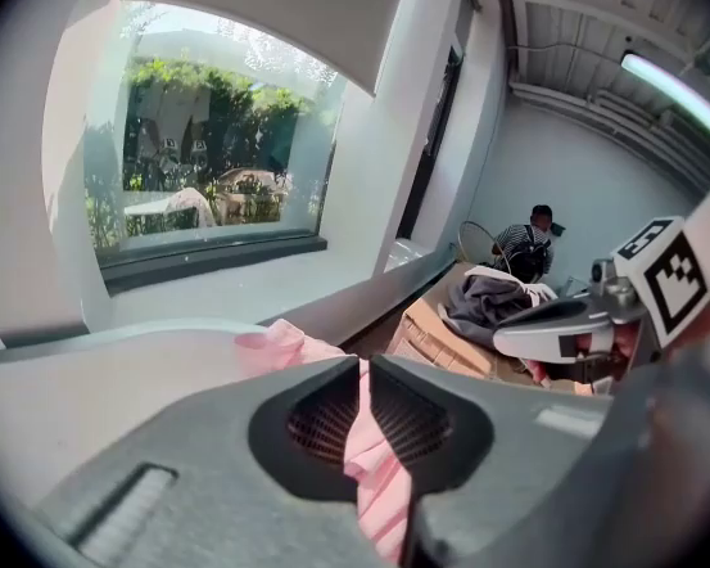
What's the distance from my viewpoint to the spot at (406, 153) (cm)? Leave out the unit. 53.7
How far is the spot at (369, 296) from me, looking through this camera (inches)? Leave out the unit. 33.6
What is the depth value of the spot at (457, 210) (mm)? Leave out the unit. 1407
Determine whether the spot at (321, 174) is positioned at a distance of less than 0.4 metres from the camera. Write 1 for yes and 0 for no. 0
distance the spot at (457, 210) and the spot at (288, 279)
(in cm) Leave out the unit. 145.4
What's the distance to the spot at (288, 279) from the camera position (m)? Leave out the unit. 0.628
